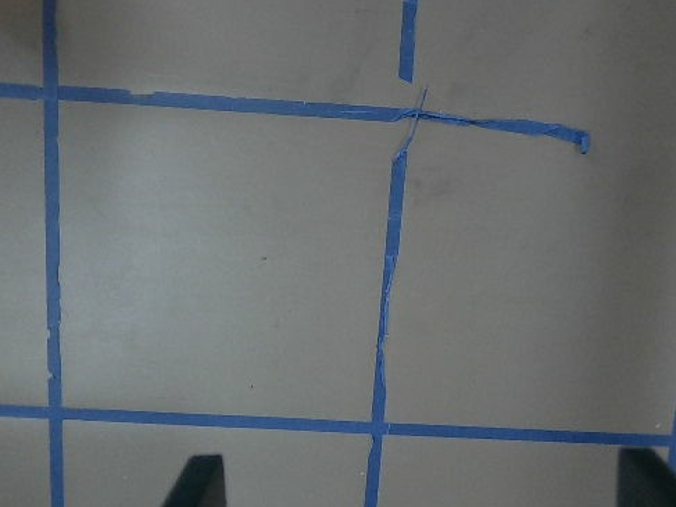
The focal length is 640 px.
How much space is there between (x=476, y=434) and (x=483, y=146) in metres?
0.224

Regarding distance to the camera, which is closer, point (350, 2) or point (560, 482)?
point (350, 2)

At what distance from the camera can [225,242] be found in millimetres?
475

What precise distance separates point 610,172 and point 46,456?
477 mm

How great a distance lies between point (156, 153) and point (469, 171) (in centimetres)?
22.4

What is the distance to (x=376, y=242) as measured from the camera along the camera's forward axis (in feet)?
1.553

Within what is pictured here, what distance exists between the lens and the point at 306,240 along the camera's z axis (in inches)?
18.64

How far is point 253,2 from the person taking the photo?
0.438 metres

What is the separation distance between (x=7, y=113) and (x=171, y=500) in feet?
1.349

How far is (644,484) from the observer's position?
129 millimetres

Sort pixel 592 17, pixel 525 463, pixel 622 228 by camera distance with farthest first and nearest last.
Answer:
pixel 525 463
pixel 622 228
pixel 592 17

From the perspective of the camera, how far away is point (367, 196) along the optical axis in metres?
0.466

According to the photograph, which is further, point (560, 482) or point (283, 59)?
point (560, 482)

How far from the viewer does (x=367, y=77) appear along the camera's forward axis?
0.448m

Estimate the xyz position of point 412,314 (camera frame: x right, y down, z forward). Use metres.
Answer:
(0.056, 0.046, 0.485)

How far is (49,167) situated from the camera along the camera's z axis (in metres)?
0.464

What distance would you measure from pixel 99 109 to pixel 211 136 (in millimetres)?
80

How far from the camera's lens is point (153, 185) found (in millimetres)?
466

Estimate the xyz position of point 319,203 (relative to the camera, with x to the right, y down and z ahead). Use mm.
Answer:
(-13, -36, 467)

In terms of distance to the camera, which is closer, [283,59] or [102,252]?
[283,59]

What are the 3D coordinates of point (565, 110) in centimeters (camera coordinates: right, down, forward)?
(16.3, -10.2, 45.1)

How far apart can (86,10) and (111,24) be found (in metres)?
0.019

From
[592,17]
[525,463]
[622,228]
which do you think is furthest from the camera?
[525,463]
